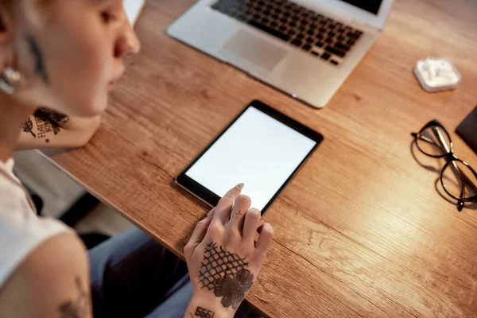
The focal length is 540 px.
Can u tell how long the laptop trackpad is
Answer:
0.109 m
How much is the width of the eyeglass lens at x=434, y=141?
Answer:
0.054 m
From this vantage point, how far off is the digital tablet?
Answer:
0.850 m
